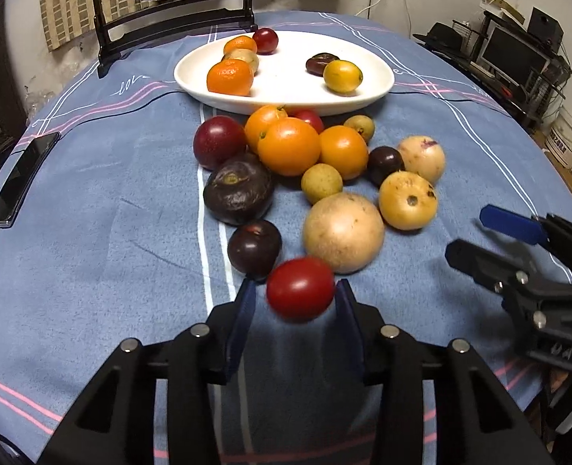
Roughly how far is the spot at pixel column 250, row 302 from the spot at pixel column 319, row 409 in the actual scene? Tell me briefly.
Approximately 2.5 in.
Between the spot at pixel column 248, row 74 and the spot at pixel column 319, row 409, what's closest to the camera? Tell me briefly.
The spot at pixel column 319, row 409, it seems.
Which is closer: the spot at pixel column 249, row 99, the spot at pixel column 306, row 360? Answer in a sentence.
The spot at pixel column 306, row 360 is closer to the camera.
